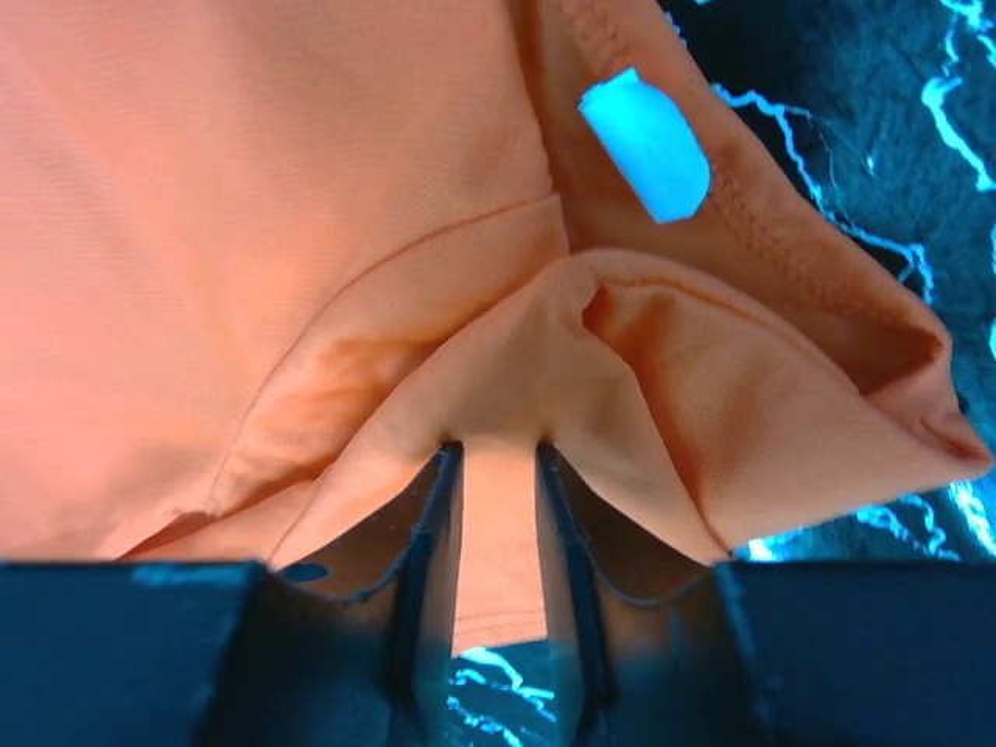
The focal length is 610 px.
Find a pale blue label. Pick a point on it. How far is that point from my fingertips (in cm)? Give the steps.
Where the fingertips would meet: pixel (497, 459), depth ≈ 14.9 cm
Pale blue label: pixel (643, 145), depth ≈ 10.5 cm
Forward = object depth - fingertip depth = 10.5 - 14.9 = -4.4 cm
Right of the fingertips ≈ 2.6 cm
Down from the fingertips ≈ -6.0 cm
Distance = √(forward² + right² + down²) = √((-4.4)² + 2.6² + (-6.0)²) = 7.9 cm
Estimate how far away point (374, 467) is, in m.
0.164
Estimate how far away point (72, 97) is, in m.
0.131
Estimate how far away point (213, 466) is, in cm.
19.8
